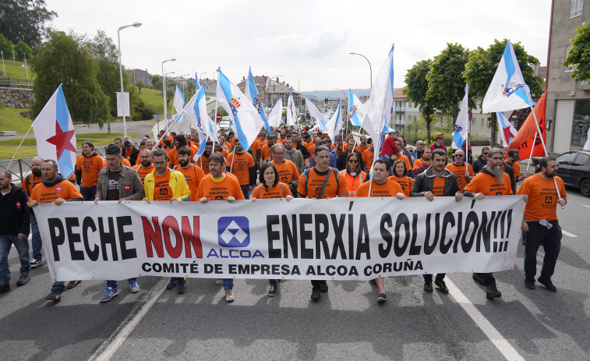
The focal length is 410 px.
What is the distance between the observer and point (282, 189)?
18.2 feet

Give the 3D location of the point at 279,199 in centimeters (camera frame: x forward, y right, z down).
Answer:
(504, -19, 24)

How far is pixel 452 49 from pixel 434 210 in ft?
70.8

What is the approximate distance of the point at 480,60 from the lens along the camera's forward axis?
1866 centimetres

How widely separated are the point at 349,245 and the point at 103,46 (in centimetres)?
5315

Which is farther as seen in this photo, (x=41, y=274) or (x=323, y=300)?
(x=41, y=274)

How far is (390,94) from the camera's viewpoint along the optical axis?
581cm

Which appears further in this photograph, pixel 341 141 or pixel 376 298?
pixel 341 141

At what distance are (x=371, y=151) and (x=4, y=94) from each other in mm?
59850

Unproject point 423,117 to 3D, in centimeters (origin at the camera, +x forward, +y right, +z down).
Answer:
(3038, 945, -464)

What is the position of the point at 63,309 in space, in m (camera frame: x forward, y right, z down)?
(5.16, -2.89, 1.60)

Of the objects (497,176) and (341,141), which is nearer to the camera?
(497,176)

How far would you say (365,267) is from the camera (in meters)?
4.96

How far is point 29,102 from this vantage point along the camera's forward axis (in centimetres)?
5594

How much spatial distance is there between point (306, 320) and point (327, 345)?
58 centimetres

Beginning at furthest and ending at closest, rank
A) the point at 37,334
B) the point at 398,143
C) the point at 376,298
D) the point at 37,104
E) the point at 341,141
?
the point at 37,104, the point at 341,141, the point at 398,143, the point at 376,298, the point at 37,334

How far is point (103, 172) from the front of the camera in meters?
5.80

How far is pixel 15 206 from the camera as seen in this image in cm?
578

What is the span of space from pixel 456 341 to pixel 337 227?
5.69 ft

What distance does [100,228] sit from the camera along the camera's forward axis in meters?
5.23

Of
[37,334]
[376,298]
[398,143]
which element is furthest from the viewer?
[398,143]

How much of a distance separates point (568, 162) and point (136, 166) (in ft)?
45.1

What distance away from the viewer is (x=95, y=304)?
529 centimetres
